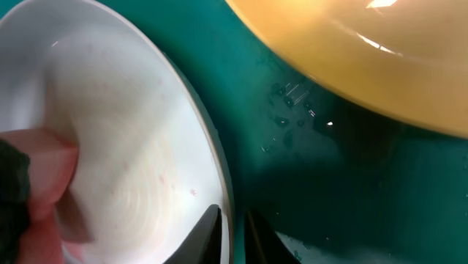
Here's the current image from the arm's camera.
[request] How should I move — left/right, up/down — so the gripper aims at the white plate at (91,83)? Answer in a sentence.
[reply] Before approaching the white plate at (91,83), the arm must first move 0.075 metres left and 0.042 metres up.
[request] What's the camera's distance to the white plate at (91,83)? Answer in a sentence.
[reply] The camera sees the white plate at (91,83) at a depth of 0.126 metres.
